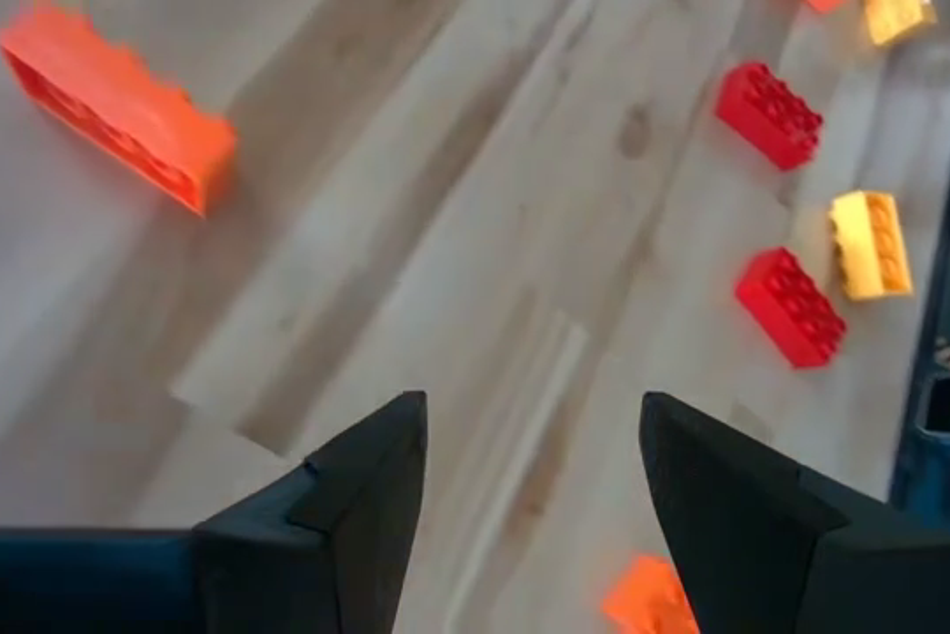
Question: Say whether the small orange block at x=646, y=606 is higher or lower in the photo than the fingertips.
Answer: The small orange block at x=646, y=606 is lower in the photo.

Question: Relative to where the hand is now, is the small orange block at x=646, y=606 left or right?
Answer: Easy: right.

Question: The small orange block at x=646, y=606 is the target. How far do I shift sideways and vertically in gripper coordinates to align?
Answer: You'd move 5.3 centimetres to the right and 13.2 centimetres down.

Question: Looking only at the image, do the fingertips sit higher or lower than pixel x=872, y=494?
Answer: The fingertips are higher in the image.

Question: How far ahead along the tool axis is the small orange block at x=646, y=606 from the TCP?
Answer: 8.1 centimetres.

